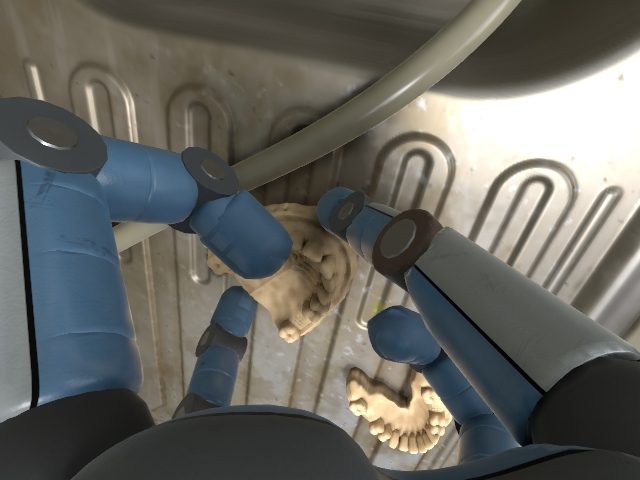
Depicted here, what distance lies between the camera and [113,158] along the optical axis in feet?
0.274

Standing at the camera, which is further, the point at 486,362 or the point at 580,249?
the point at 580,249

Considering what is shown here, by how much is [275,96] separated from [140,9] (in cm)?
9.1

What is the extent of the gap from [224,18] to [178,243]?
5.50 inches

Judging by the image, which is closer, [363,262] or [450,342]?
[450,342]

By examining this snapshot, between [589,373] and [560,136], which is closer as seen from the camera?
[589,373]

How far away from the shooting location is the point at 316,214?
17.4 centimetres

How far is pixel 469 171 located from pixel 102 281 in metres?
0.169

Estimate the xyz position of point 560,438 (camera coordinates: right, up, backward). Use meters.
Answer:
(0.032, -0.027, -0.048)

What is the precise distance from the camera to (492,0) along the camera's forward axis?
5.59 inches

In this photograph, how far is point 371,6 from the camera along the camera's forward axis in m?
0.245

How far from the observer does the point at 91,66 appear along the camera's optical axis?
0.630 feet

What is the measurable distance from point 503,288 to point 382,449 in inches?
11.48

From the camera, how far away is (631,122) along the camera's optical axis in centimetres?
15.7

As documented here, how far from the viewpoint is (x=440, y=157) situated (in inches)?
7.00

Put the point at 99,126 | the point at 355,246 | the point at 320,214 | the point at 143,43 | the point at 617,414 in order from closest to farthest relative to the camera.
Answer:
the point at 617,414, the point at 355,246, the point at 320,214, the point at 143,43, the point at 99,126

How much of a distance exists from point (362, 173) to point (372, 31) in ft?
0.336

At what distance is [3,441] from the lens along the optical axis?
0.148 ft

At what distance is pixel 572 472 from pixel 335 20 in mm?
258

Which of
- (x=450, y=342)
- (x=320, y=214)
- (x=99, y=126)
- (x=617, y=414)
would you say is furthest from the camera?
(x=99, y=126)

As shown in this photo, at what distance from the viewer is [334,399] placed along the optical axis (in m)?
0.286

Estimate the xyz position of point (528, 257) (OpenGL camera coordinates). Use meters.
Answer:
(0.113, -0.009, -0.194)

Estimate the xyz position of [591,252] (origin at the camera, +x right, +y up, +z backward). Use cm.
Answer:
(14.3, -0.7, -18.9)
